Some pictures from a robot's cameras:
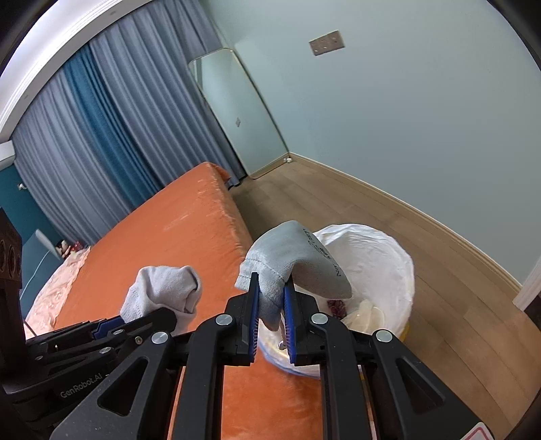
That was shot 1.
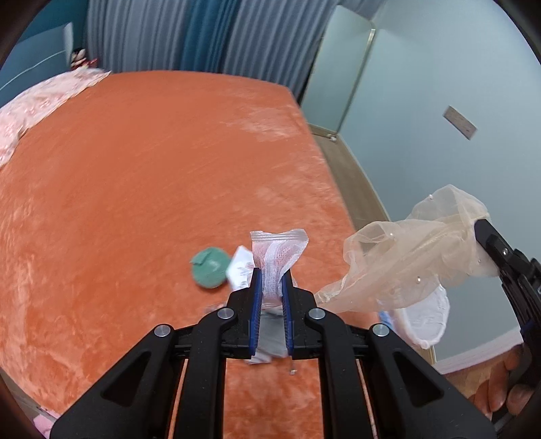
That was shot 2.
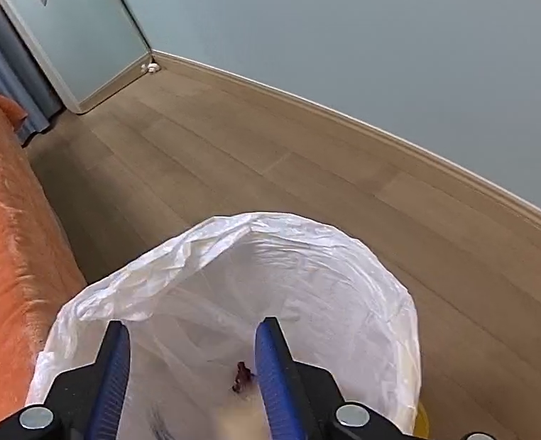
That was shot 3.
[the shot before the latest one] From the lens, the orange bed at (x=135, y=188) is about 407 mm away.
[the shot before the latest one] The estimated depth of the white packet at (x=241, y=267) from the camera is 346 mm.
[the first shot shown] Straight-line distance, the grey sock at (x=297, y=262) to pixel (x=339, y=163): 1415 mm.
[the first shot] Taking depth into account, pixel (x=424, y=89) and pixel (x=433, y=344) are 901 mm apart.
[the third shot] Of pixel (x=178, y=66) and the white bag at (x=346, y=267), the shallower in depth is the white bag at (x=346, y=267).
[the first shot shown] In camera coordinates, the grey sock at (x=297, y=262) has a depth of 119 mm.
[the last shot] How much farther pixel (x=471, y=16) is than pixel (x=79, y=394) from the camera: 580 mm.
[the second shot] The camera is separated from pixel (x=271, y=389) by 237 mm.
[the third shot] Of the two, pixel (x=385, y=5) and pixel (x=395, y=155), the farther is pixel (x=395, y=155).
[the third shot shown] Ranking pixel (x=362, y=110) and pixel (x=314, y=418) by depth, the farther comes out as pixel (x=362, y=110).
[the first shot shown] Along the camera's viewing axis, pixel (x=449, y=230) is 708 mm out.
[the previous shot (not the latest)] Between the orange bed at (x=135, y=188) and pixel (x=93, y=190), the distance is 125 mm.
